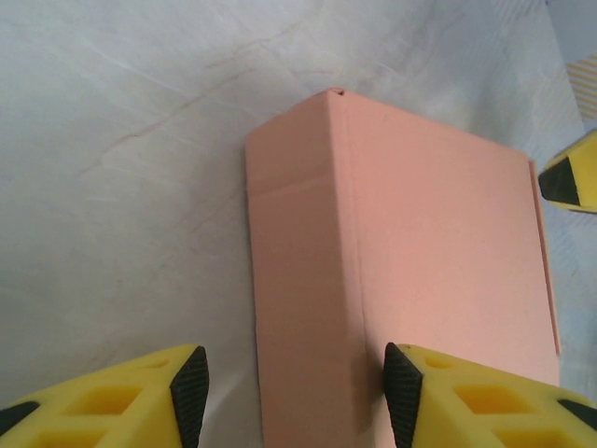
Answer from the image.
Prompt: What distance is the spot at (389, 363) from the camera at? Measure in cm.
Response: 9

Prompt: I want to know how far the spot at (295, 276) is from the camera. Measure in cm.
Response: 10

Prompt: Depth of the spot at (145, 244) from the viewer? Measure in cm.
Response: 10

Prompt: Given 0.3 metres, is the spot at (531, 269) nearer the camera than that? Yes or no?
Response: yes

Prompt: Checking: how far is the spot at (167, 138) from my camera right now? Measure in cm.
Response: 11

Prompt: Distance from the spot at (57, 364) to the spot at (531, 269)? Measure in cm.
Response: 19

